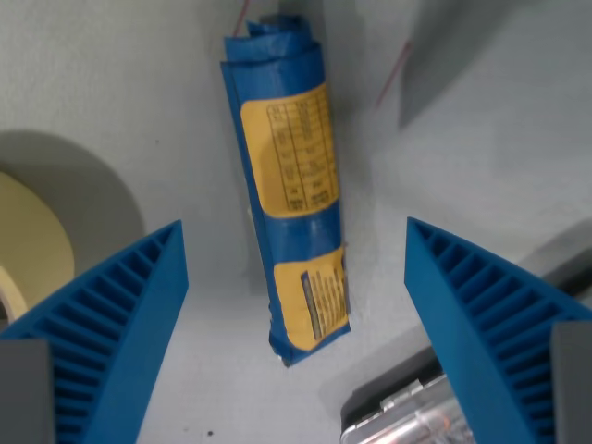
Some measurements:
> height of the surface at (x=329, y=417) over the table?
~0 mm.
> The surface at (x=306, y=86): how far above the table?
~29 mm.
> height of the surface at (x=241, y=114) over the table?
~23 mm.
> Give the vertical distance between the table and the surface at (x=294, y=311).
~29 mm.
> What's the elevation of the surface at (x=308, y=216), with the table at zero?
~29 mm.
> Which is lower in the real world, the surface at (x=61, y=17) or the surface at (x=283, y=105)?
The surface at (x=61, y=17).
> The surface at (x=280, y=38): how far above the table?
~28 mm.
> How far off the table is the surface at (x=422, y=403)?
~16 mm.
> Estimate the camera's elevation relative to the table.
~236 mm.
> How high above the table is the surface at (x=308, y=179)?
~30 mm.
